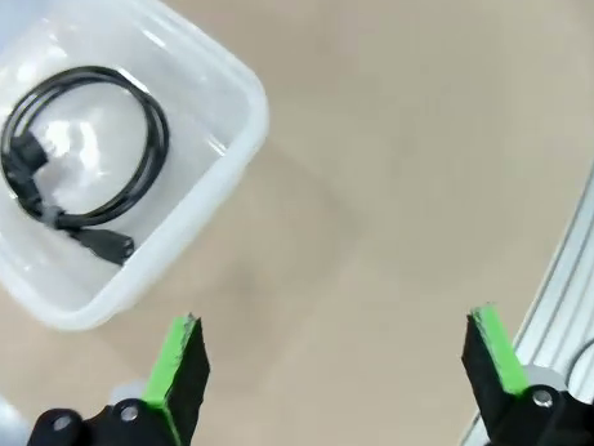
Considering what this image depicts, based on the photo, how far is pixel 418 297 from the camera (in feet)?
1.253

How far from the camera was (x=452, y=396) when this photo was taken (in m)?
0.361

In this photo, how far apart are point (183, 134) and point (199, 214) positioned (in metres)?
0.149

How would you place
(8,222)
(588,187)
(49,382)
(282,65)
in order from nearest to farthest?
(49,382), (8,222), (282,65), (588,187)

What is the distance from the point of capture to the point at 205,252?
381mm

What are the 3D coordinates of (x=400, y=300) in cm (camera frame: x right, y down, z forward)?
(8.5, 6.6, 38.0)

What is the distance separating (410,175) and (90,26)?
1.109 feet

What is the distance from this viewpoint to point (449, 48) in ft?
1.491

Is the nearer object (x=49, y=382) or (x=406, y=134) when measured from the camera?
(x=49, y=382)

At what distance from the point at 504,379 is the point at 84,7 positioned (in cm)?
43.8

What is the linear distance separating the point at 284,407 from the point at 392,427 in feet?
0.293

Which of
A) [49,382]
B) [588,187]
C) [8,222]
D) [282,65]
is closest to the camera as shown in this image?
[49,382]

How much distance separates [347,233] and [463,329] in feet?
0.427

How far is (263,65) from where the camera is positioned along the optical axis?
433 mm

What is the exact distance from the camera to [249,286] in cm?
37.5

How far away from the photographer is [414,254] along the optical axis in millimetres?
392

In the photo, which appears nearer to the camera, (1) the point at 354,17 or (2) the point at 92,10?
(2) the point at 92,10

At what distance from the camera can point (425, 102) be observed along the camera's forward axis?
434mm

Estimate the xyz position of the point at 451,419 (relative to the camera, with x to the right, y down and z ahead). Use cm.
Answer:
(12.7, 16.7, 35.5)

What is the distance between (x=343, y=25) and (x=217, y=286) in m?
0.290

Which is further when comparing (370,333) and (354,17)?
(354,17)

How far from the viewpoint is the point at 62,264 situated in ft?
1.187

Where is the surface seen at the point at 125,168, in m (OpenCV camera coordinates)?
(-0.151, -0.047, 0.391)
